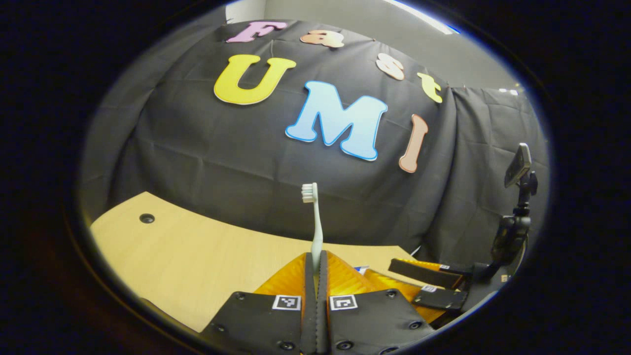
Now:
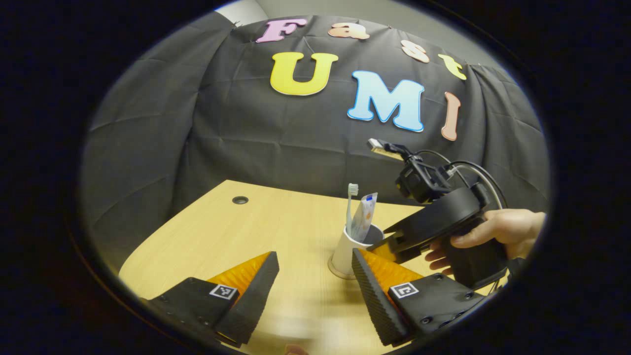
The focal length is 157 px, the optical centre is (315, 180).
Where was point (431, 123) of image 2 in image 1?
[387, 150]
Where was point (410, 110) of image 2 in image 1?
[364, 133]
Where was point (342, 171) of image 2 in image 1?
[267, 202]
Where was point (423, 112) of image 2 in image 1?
[380, 137]
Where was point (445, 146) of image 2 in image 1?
[401, 178]
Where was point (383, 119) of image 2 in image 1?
[328, 142]
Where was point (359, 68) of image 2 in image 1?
[315, 79]
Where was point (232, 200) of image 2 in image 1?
[140, 217]
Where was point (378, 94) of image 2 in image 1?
[328, 110]
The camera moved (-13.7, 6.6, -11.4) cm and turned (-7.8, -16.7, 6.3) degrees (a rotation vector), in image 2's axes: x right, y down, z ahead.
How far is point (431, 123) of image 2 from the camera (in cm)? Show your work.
Same point in image 1: (387, 150)
Lens distortion: too large to triangulate
Estimated depth ≈ 64.8 cm
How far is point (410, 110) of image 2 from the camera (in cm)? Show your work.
Same point in image 1: (364, 133)
Lens distortion: too large to triangulate
Estimated depth ≈ 64.5 cm
